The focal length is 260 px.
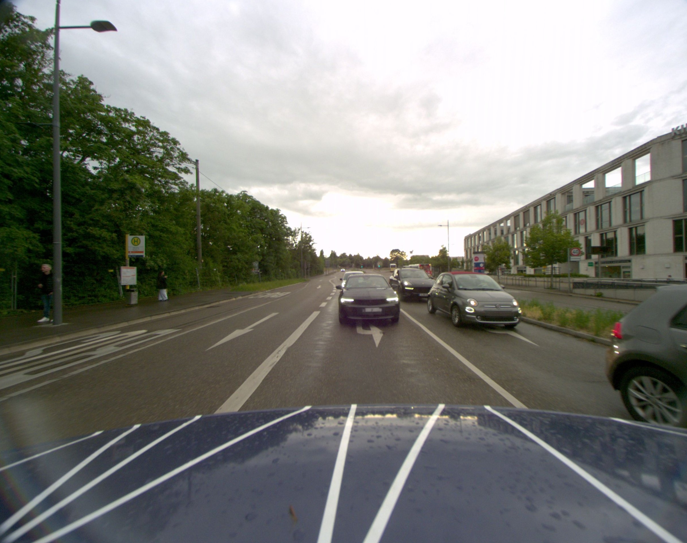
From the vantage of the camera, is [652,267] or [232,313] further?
[652,267]

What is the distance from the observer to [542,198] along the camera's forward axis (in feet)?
156

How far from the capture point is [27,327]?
8713 mm

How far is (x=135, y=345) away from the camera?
6.79m

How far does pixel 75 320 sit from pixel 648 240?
154 feet

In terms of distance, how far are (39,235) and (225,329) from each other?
10.9 m

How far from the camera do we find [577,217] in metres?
38.6

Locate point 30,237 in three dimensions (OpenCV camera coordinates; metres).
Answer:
(-11.75, -1.27, 10.33)

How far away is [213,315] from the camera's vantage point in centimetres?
1139

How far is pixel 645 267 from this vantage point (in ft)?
89.7

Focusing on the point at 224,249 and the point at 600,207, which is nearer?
the point at 224,249

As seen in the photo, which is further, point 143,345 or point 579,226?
point 579,226

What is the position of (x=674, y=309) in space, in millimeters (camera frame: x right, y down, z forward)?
(3029, 345, 2230)

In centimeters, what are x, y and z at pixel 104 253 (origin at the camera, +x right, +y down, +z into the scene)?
(-1104, -82, 1254)

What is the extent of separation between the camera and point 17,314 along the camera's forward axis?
1033 cm

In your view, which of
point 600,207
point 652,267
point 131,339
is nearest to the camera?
point 131,339

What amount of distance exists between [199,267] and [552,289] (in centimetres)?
2937

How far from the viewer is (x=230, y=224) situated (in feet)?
103

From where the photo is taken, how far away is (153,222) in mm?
16895

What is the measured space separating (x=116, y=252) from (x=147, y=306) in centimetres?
336

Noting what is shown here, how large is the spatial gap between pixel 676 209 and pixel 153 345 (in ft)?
143

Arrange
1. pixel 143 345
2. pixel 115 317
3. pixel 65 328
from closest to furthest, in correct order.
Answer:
pixel 143 345
pixel 65 328
pixel 115 317

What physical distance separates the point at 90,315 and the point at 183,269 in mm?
9239
